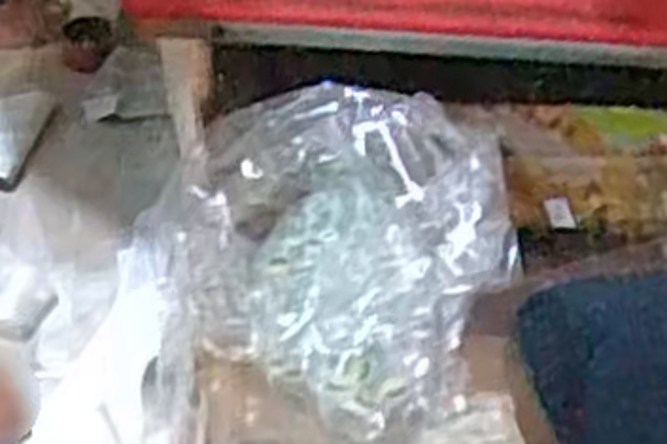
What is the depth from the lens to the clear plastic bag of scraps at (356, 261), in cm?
71.1
